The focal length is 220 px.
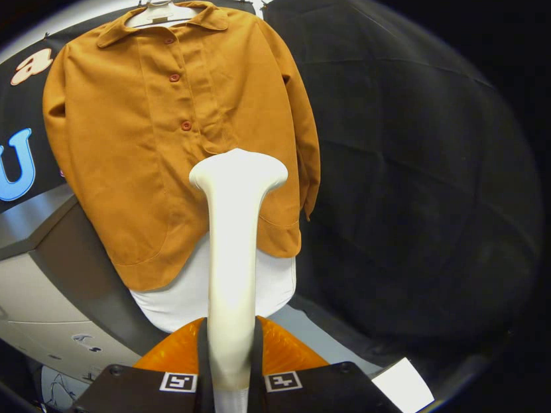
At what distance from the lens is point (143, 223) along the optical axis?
280mm

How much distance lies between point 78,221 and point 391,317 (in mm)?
1030

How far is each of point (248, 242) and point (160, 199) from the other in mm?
220

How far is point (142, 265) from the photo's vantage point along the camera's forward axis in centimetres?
29.1

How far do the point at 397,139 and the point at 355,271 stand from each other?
23.24 inches

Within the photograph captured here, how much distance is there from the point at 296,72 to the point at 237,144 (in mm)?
215

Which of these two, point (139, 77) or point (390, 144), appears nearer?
point (139, 77)

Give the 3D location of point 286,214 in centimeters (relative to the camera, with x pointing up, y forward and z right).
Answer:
(-1.6, 38.2, 1.9)

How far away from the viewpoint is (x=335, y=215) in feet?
2.744

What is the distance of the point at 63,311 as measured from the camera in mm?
177

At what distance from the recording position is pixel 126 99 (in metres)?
0.244

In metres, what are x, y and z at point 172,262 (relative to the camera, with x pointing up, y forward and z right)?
(-0.102, 0.311, -0.165)

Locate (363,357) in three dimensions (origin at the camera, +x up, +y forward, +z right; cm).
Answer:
(-89.3, 83.1, 54.2)

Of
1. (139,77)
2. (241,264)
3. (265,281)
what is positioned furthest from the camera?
(265,281)

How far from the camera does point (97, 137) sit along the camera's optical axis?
237 mm

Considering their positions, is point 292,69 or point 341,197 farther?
point 341,197

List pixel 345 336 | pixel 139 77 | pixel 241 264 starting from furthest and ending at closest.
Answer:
pixel 345 336, pixel 139 77, pixel 241 264

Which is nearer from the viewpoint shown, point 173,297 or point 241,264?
point 241,264

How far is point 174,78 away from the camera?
26.3cm

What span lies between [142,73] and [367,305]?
43.14 inches

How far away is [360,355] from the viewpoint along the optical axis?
84.5 centimetres

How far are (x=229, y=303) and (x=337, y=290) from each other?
0.958m

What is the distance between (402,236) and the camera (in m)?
0.617
